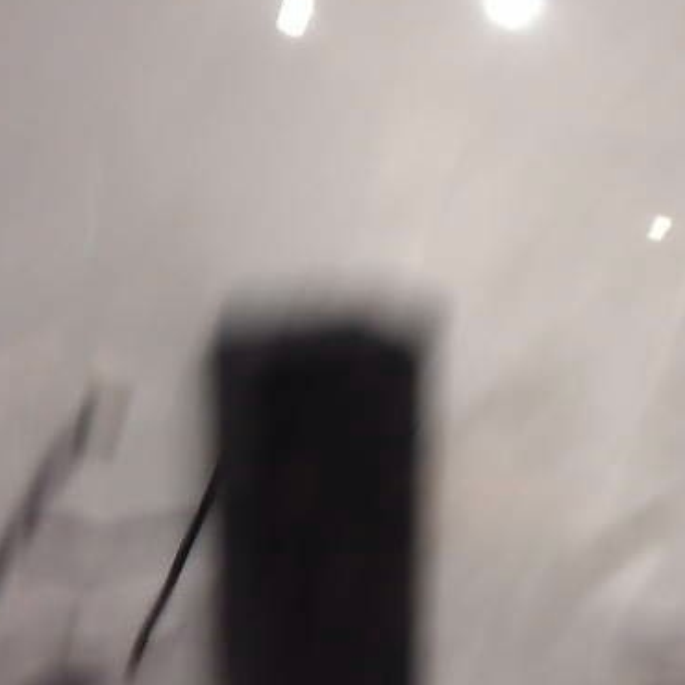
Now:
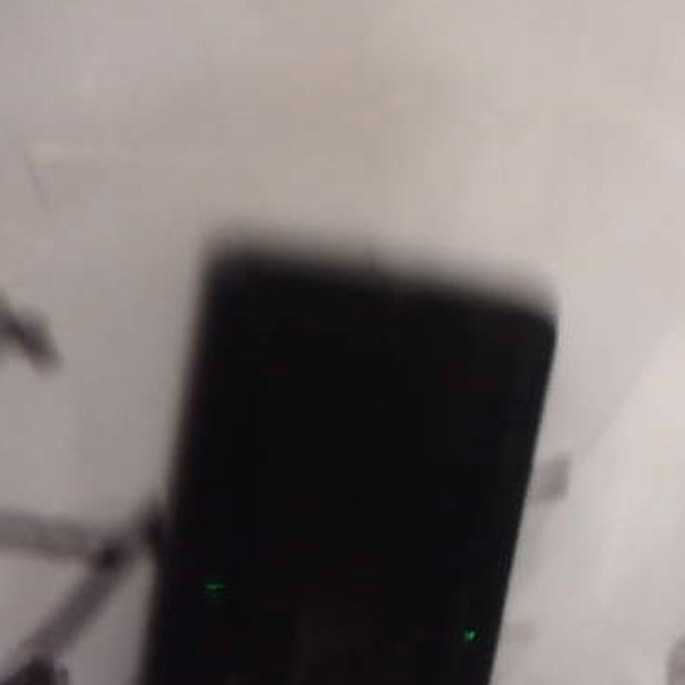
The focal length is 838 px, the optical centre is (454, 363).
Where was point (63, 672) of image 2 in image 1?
[185, 641]
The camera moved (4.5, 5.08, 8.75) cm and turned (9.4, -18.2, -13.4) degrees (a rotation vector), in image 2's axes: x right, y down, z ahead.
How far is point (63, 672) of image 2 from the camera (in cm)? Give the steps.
Match in image 1: (185, 641)
Lens distortion: small
Corrected for the turn = (185, 641) rotated by (-9.4, 18.2, 13.4) degrees = (378, 739)
Parallax in x = 378 - 63 = 315 px
Pixels from centre = 378 - 454 = -76 px
Depth = (focal length * move right - pixels from centre * move ahead) / parallax = (838 * 4.5 - (-76) * 8.75) / 315 = (3771 - (-665)) / 315 = 4436 / 315 = 14.1 cm
